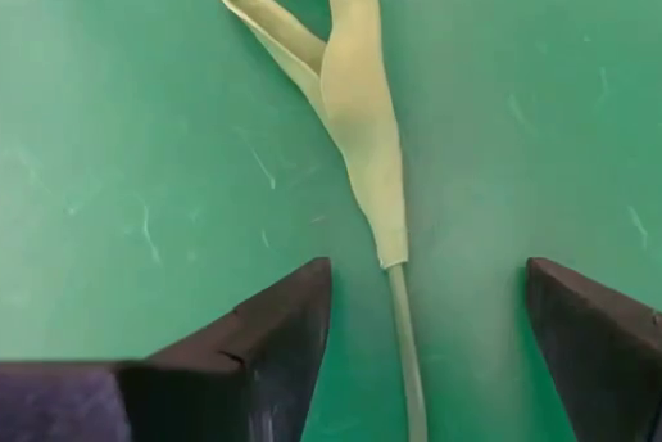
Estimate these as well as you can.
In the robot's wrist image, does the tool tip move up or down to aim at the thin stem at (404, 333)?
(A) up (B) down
B
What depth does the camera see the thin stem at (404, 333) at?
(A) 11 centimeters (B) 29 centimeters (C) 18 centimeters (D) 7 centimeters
A
